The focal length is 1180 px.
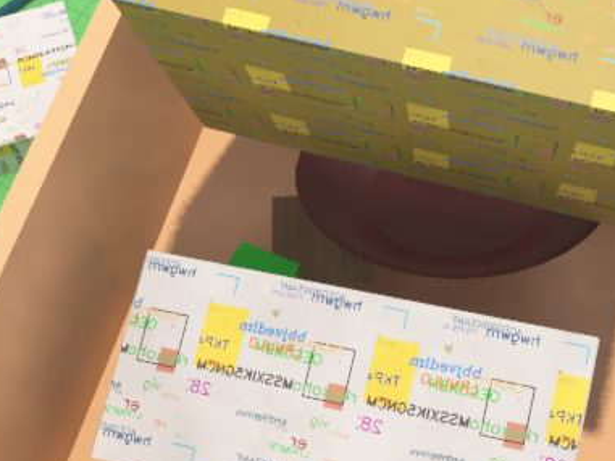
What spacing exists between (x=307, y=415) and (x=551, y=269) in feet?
0.687

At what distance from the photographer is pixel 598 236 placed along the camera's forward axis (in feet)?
2.124

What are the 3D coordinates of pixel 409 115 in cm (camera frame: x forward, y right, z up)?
(46.1, 3.9, 4.5)

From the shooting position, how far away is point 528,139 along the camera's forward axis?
0.449 m

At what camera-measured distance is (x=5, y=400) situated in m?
0.495

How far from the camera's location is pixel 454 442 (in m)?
0.470

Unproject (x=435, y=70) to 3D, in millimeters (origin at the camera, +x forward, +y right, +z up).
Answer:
(401, 43, 54)

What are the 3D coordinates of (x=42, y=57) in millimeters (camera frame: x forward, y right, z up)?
(684, -152, 99)

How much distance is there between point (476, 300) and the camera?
2.070 ft

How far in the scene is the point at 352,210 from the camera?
1.919ft

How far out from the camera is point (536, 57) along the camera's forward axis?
15.64 inches

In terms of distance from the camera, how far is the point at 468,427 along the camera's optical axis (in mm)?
471

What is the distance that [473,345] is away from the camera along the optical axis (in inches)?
18.89
